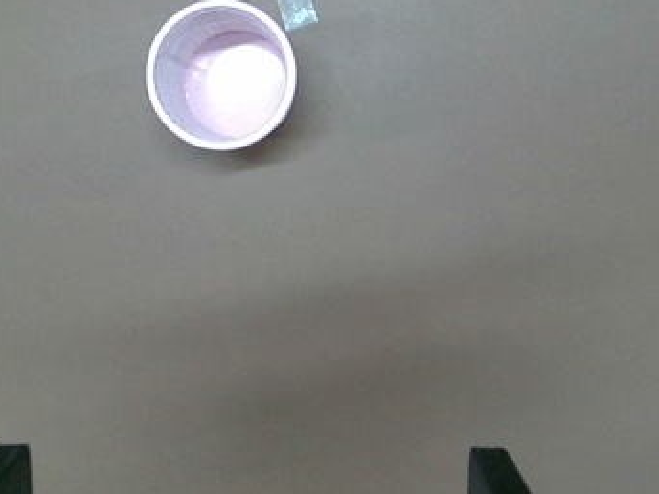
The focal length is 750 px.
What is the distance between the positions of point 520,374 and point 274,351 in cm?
18.1

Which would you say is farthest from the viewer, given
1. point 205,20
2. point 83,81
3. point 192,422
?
point 192,422

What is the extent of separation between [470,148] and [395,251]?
0.092m

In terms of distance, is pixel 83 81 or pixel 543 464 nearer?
pixel 83 81

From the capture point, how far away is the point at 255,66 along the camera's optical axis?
519mm

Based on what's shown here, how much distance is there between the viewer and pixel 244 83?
20.54 inches

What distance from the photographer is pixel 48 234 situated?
0.541 meters

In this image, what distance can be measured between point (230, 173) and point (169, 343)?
13.5 centimetres

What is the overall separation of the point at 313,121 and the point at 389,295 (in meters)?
0.139

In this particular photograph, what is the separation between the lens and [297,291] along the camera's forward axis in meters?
0.550

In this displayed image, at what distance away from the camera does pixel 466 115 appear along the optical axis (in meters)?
0.533

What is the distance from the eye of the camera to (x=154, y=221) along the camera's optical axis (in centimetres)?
54.1

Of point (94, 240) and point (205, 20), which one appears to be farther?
point (94, 240)

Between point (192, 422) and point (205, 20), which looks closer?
point (205, 20)

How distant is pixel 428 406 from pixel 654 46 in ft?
1.009

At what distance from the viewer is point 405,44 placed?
52.4 centimetres

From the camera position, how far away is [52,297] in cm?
54.8

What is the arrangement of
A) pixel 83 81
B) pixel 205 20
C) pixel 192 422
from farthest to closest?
1. pixel 192 422
2. pixel 83 81
3. pixel 205 20

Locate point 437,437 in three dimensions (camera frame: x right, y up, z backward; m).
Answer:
(0.080, -0.140, -0.568)

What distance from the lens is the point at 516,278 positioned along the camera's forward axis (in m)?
0.551

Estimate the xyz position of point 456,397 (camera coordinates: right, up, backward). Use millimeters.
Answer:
(93, -110, -563)

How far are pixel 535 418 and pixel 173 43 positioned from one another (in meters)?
0.373

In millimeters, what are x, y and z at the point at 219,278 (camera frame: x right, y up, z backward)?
(-81, -23, -548)
